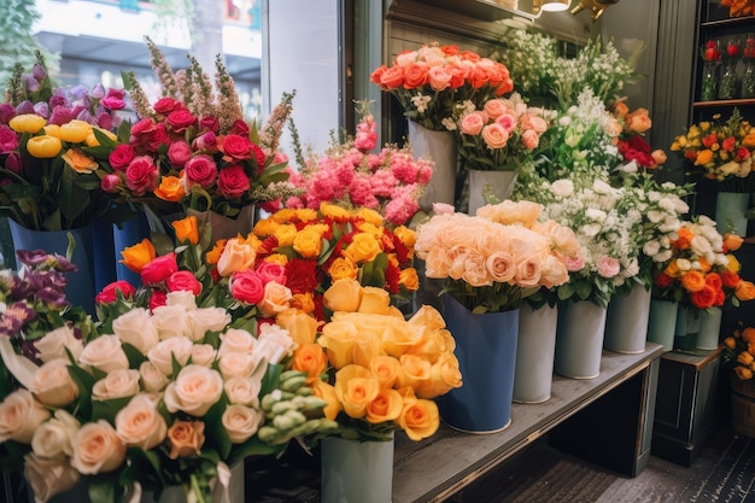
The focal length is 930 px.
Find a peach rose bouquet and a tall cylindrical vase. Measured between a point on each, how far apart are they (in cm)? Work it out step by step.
Peach rose bouquet: at (379, 364), depth ≈ 138.6 cm
Tall cylindrical vase: at (480, 368), depth ≈ 177.0 cm
Gap across the image ≈ 20.1 cm
Depth gap = 177.0 - 138.6 = 38.4 cm
Total distance = √(gap across the image² + depth gap²) = √(20.1² + 38.4²) = 43.3 cm
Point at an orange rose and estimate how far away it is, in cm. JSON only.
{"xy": [356, 390], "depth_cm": 136.0}
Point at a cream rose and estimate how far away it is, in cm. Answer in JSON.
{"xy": [194, 391], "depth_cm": 117.9}
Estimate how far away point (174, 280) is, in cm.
144.7
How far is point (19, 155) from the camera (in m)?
1.619
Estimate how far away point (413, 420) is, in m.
1.370
